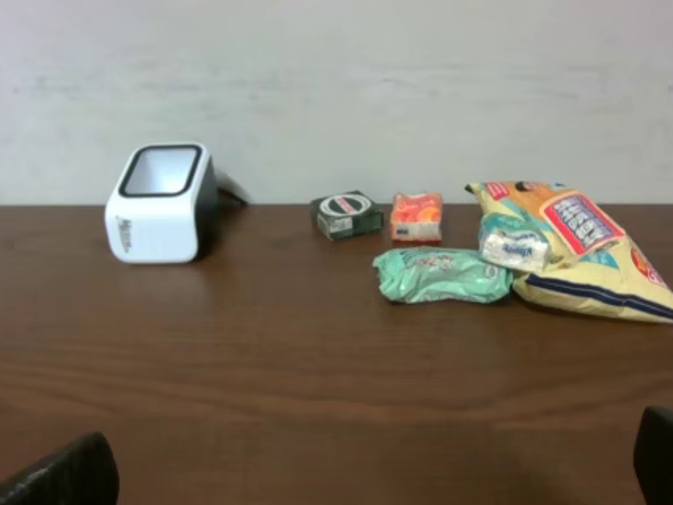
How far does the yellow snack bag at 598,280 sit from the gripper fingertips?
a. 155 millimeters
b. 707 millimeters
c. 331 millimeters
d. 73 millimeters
c

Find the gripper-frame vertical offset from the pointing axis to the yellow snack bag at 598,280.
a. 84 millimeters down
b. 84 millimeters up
a

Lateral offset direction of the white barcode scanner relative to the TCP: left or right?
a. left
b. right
a

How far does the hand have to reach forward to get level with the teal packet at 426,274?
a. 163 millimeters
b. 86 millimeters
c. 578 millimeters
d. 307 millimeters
d

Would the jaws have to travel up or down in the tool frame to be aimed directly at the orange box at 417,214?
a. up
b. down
b

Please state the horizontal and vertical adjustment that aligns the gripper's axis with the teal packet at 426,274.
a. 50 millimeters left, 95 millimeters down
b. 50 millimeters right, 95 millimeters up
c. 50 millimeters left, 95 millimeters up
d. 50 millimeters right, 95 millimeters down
d

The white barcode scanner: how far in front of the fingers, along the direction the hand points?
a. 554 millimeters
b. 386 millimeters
b

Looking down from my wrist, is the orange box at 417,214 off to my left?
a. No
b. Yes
a

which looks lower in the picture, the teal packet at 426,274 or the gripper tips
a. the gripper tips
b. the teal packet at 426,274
a

